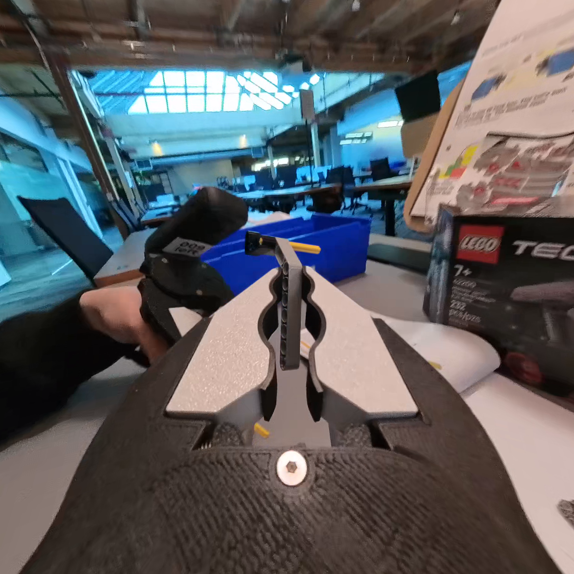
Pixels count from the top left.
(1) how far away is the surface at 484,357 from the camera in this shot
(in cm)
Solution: Somewhere near 21 cm.
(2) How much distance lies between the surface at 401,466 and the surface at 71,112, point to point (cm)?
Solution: They're about 559 cm apart.
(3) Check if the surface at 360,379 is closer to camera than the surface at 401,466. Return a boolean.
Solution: false
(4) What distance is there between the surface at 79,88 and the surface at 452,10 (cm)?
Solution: It comes to 639 cm.
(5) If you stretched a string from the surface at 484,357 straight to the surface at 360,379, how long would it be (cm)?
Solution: Roughly 20 cm in a straight line.
